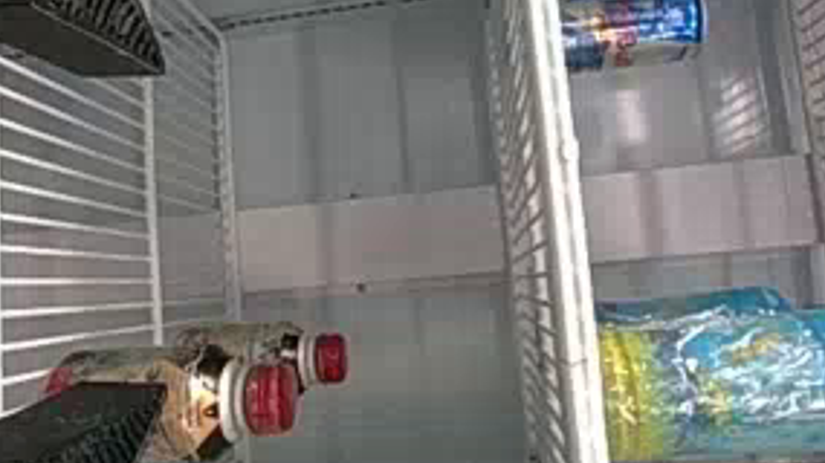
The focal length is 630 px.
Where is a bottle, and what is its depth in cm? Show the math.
Position in the image: (230, 400)
Edges: (172, 348), (172, 458)
Size in pixels = 458 - 348 = 110 px
Real size ≈ 5.7 cm
Depth = focal length × real size / size in pixels = 630 × 5.7 / 110 = 32.6 cm
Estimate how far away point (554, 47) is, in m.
0.27
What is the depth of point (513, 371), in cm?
61.4
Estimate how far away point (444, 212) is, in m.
0.61
